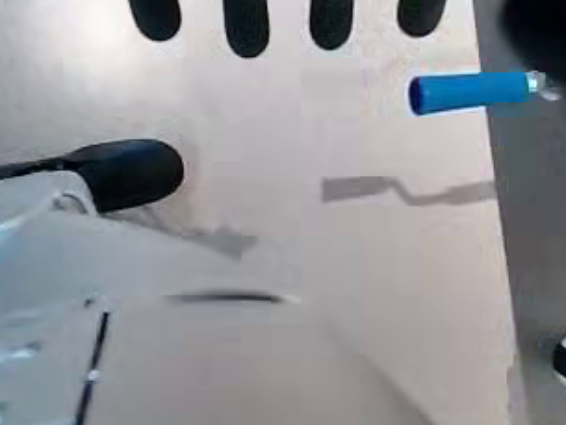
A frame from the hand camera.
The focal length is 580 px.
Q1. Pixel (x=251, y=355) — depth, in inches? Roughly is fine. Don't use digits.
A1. five inches

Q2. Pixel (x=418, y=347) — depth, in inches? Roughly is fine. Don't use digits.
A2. twenty-nine inches

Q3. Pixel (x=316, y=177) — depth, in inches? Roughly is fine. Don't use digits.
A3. twenty-seven inches

